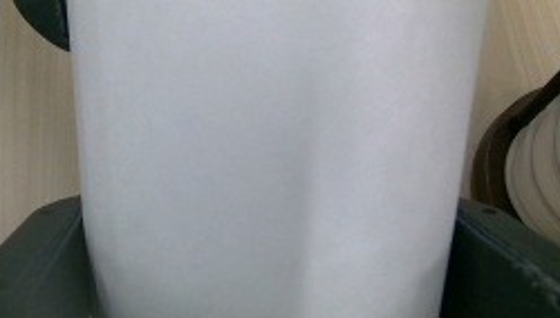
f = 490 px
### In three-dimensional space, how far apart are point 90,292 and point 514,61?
about 0.248m

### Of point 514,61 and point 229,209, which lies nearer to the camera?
point 229,209

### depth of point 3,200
about 0.209m

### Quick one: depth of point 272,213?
about 0.060m

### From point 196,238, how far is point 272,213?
about 0.010m

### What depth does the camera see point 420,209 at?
about 0.068m

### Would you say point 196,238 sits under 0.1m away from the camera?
yes

